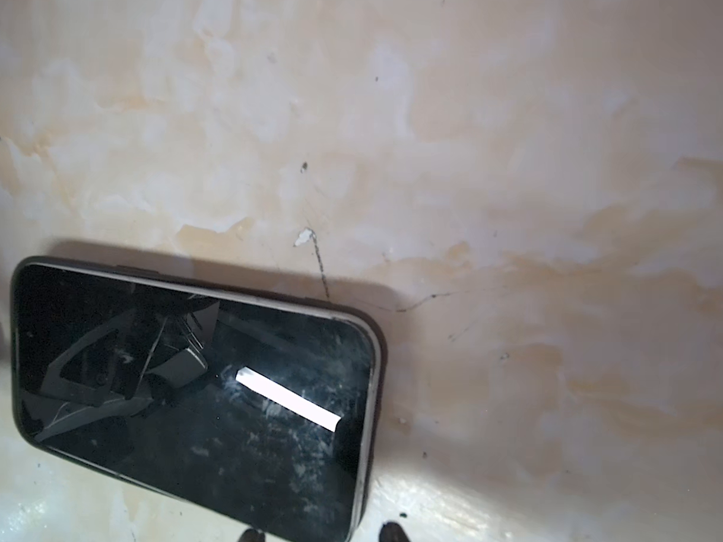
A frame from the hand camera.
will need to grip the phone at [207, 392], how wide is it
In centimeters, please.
about 7.5 cm
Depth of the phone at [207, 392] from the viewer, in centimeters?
about 13.6 cm
